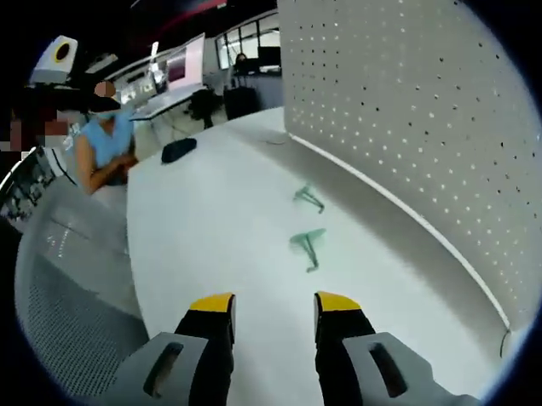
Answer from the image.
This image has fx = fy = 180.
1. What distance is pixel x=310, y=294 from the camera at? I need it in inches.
Depth: 6 in.
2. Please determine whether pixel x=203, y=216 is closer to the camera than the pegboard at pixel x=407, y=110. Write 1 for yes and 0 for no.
0
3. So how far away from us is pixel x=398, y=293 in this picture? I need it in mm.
The camera is 145 mm from pixel x=398, y=293.
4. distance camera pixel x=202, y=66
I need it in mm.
I'd say 497 mm.
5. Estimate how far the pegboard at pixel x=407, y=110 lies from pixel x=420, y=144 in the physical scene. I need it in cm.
Looks like 5 cm.
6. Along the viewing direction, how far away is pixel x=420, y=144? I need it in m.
Maybe 0.16 m.
